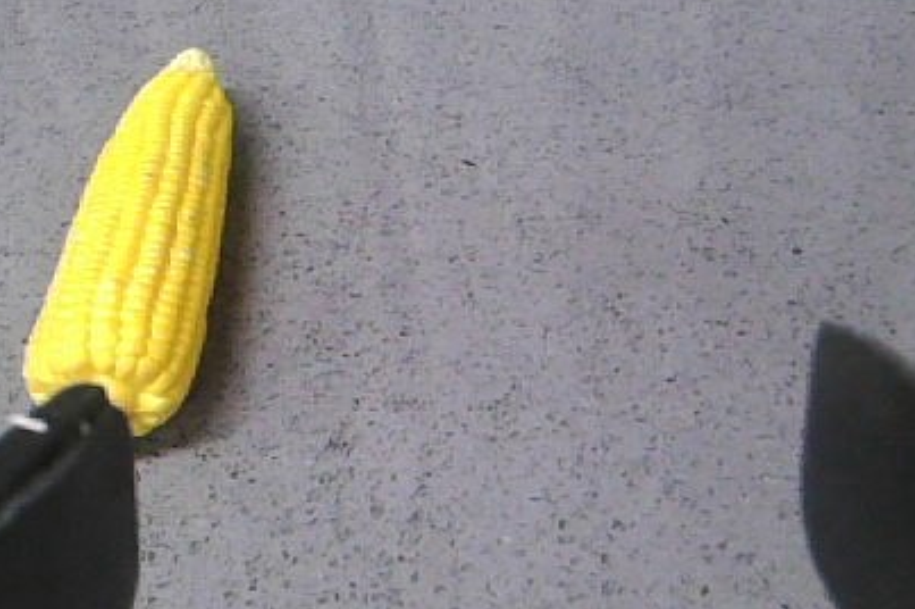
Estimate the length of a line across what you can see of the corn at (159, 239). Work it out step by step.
True size: about 4.6 cm
Opposite edges: (78, 212), (216, 258)
Apparent size = sqrt((216 - 78)^2 + (258 - 212)^2) = 145 px
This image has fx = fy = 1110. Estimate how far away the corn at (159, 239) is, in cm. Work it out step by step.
Distance from the camera = focal length * true size / apparent size = 1110 * 4.6 / 145 = 35.2 cm
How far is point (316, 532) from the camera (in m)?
0.319
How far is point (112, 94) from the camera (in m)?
0.493
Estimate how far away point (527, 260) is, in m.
0.394
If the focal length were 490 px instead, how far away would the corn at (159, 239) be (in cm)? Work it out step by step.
Distance from the camera = focal length * true size / apparent size = 490 * 4.6 / 145 = 15.5 cm
